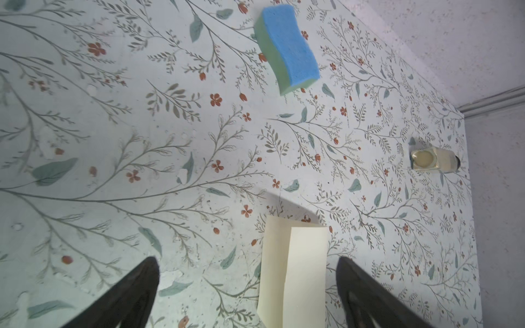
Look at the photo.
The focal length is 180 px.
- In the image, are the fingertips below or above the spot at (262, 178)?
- Below.
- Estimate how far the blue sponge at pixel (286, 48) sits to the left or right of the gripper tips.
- Right: 5.9 cm.
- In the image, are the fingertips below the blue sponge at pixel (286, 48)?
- Yes.
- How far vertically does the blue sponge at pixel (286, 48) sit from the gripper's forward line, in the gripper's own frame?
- Up: 10.6 cm.
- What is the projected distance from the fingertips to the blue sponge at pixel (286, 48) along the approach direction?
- About 23.3 cm.
